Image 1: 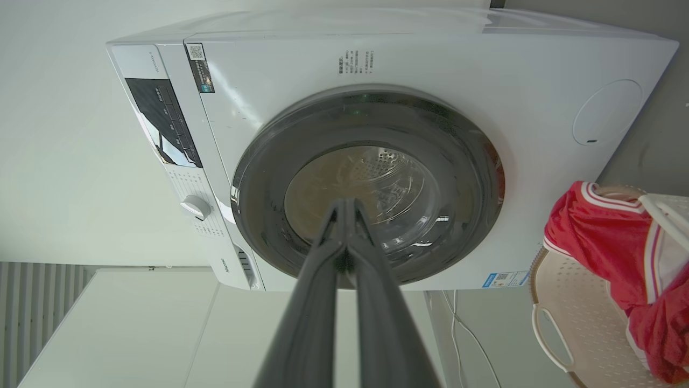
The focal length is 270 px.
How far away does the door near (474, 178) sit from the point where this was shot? That's 44.0 centimetres.
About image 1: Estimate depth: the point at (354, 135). 39.9 centimetres from the camera.
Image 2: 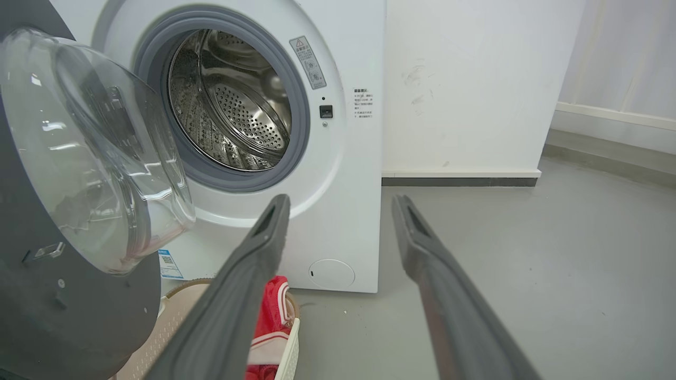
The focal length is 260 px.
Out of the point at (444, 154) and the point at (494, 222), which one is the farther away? The point at (444, 154) is deeper.
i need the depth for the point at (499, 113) Roughly 97.5 centimetres.
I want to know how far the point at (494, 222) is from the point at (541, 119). Roughly 44.7 centimetres in a straight line.
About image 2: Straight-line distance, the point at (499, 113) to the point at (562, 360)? Somewhere around 80.5 centimetres.
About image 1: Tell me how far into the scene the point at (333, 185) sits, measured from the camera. Around 54.6 centimetres.
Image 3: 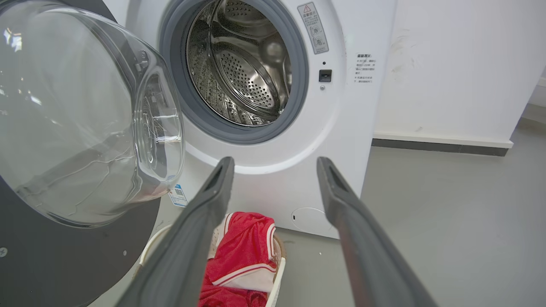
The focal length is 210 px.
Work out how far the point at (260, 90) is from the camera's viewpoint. Maybe 84.9 centimetres.
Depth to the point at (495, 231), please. Roughly 61.7 centimetres from the viewpoint.
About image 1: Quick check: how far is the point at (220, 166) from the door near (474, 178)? ~43.6 centimetres
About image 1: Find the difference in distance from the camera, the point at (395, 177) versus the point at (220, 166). 7.9 centimetres behind.
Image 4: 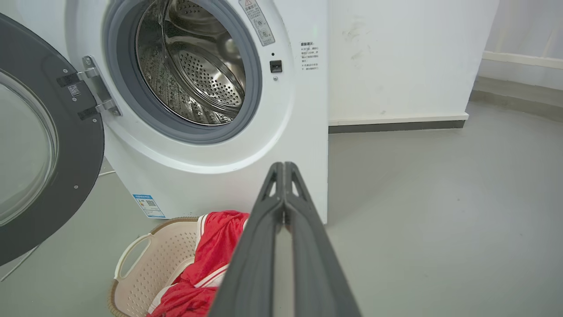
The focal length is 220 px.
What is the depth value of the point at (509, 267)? Looks like 51.1 centimetres.
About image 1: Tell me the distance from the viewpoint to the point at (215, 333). It's 127.1 centimetres away.
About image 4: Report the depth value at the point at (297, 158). It's 51.8 centimetres away.
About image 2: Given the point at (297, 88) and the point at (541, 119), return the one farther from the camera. The point at (541, 119).
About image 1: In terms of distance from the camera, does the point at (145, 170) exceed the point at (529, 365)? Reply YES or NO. YES
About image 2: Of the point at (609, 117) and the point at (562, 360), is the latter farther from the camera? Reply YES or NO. NO
